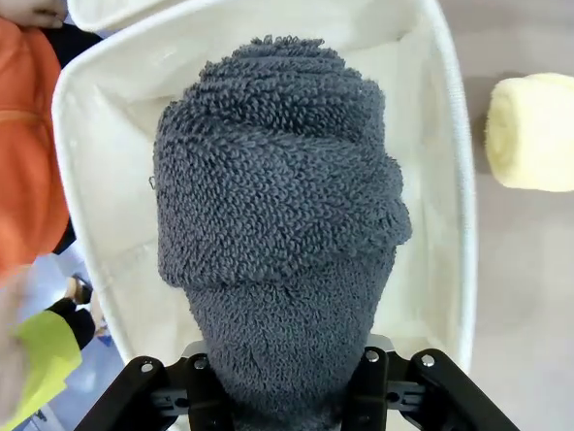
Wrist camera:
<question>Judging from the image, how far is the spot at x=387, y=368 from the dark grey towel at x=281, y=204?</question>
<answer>6.6cm</answer>
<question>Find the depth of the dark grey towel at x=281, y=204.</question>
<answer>7.5cm</answer>
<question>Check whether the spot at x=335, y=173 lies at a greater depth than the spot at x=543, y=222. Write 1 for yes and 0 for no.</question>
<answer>0</answer>
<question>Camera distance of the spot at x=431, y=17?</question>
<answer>11.9cm</answer>
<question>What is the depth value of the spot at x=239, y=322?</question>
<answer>8.5cm</answer>
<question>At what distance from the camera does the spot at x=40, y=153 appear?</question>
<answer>37.4cm</answer>
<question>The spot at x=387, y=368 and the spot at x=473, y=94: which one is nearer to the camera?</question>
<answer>The spot at x=387, y=368</answer>
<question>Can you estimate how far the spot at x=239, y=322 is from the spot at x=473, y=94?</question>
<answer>25.0cm</answer>
